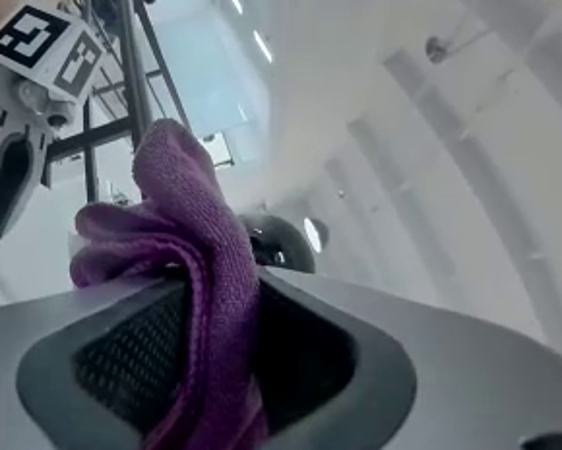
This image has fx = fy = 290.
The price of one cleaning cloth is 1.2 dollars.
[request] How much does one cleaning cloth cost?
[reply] One cleaning cloth costs 1.2 dollars.
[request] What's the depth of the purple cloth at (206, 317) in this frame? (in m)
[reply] 0.10
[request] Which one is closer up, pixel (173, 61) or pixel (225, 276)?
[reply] pixel (225, 276)
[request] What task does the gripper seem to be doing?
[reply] Holding a cloth
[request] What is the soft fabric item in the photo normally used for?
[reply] Wiping and cleaning surfaces
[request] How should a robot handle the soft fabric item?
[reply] Grip it firmly and keep loose folds from snagging on anything nearby.
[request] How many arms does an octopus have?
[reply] Eight arms
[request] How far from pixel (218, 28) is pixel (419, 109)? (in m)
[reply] 5.21
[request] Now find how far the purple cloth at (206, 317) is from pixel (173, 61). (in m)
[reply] 6.85
